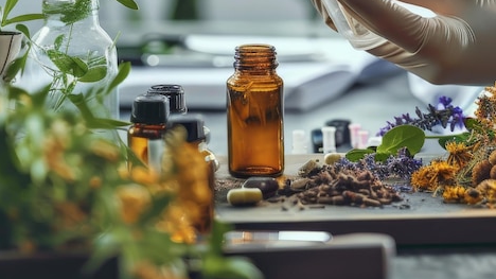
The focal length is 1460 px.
**From the surface at 427,52, how far is the clear glass jar seen at 73,50?**
240 mm

**Which has more distance from the camera: the white latex glove seen at 464,31 or the wooden cutting board seen at 440,215?**
The white latex glove

**Compute the depth of the small amber bottle seen at 254,114 in camera coordinates.**
938 mm

**Would you say the surface at 475,3 is behind the surface at 291,202, depth-wise, from the camera's view?**
Yes

**I want to know how far the wooden cutting board seen at 440,215 is from the small amber bottle seen at 254,114.**
162 mm

